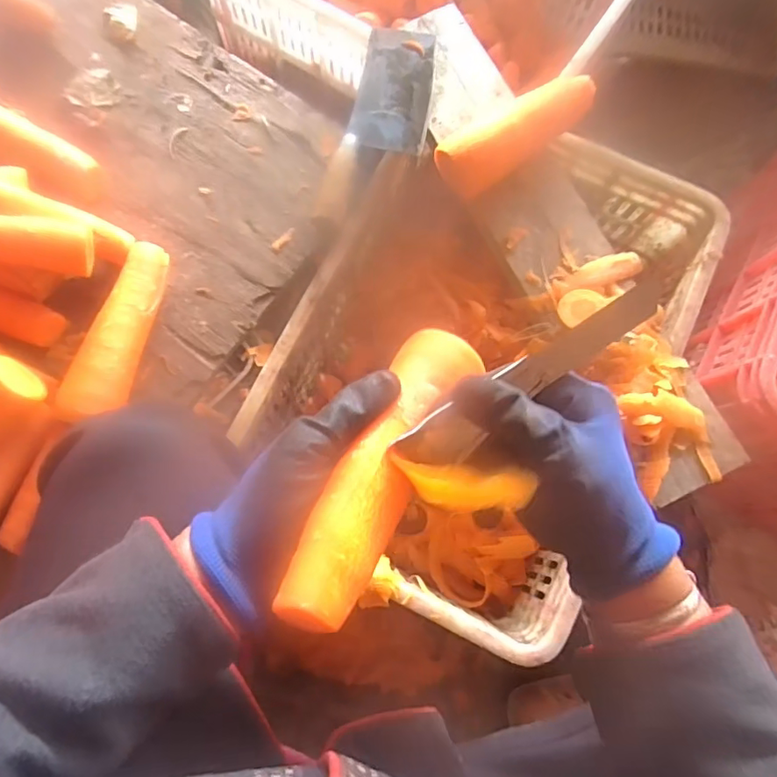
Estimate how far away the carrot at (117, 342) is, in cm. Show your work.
Edge pixels: (160, 246), (70, 421)
Real size ≈ 18.1 cm
Apparent size = sqrt((160 - 70)^2 + (421 - 246)^2) = 197 px
Focal length ≈ 520 px
Distance from the camera = focal length * real size / apparent size = 520 * 18.1 / 197 = 47.8 cm
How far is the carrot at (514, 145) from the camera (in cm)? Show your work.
Edge pixels: (442, 178), (596, 89)
Real size ≈ 17.1 cm
Apparent size = sqrt((596 - 442)^2 + (178 - 89)^2) = 178 px
Distance from the camera = focal length * real size / apparent size = 520 * 17.1 / 178 = 50.0 cm
